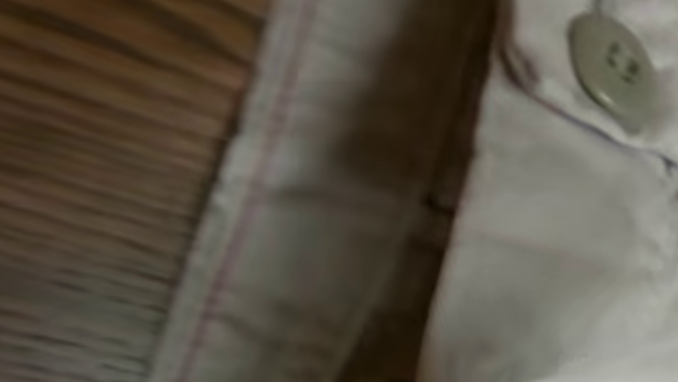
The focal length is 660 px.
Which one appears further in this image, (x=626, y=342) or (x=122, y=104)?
(x=626, y=342)

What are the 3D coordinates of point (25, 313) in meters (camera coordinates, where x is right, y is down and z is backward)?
(-0.064, 0.025, -0.147)

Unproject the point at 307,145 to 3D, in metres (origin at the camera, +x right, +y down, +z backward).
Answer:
(-0.006, -0.010, -0.145)

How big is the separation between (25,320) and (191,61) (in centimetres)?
6.5

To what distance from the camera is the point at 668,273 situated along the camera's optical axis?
0.15 meters

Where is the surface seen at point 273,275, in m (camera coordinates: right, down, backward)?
(-0.014, 0.019, -0.153)

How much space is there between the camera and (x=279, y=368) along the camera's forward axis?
160 mm

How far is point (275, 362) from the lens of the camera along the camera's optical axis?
16.0 centimetres

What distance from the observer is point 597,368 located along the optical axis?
0.524 ft

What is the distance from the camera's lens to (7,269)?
5.66 inches

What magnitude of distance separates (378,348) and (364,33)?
0.242 ft

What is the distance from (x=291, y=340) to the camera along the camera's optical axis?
0.16 meters

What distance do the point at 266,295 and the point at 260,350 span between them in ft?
0.05

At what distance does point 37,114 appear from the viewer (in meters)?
0.14

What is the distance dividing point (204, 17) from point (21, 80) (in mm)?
36

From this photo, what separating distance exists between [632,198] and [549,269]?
0.086 feet

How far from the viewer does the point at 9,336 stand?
0.485ft

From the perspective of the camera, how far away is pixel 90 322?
14.8 centimetres

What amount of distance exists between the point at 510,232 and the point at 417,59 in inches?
1.76
